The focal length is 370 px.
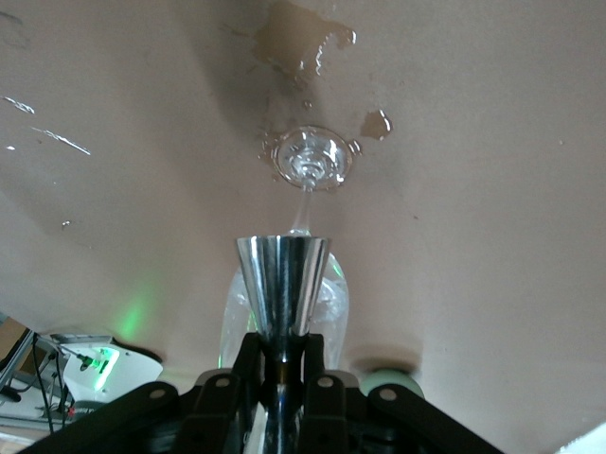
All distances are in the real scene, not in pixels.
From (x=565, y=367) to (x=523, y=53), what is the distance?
55.3 centimetres

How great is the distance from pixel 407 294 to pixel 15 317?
2.514 feet

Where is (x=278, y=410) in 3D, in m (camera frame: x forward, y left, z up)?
(0.137, 0.010, -0.067)

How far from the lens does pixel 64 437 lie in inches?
3.61

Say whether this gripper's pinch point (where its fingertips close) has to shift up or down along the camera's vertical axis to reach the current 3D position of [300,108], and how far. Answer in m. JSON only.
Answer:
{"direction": "up", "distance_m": 0.158}

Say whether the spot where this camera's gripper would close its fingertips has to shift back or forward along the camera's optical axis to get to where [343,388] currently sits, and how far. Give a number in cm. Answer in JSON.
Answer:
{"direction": "back", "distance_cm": 4.8}

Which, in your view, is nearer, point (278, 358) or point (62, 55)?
point (278, 358)

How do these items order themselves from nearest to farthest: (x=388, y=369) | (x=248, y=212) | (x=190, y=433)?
(x=190, y=433) < (x=248, y=212) < (x=388, y=369)

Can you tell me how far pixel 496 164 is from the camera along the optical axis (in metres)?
0.301

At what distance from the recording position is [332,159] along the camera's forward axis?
1.043ft

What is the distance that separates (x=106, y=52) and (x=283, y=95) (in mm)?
134

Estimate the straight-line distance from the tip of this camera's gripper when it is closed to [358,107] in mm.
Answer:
200

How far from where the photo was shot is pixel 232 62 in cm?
26.4

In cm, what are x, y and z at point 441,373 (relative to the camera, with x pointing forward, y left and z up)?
(66.7, -24.8, -26.0)

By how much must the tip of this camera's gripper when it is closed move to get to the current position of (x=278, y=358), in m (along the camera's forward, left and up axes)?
(-0.021, 0.000, 0.012)

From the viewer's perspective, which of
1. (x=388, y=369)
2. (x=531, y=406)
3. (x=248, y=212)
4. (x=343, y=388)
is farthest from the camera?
(x=531, y=406)

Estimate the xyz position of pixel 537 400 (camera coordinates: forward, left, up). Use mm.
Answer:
(709, -451, -331)

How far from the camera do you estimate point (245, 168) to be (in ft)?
1.122

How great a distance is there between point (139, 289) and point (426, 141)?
0.472 m

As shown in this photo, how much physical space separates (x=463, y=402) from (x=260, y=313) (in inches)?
31.40

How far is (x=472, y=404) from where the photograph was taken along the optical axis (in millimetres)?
782

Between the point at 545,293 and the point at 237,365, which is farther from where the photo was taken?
the point at 545,293

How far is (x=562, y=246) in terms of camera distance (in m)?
0.367

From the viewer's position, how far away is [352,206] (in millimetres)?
362

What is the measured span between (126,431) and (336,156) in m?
0.260

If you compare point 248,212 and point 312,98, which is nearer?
point 312,98

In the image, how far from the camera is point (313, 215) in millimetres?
379
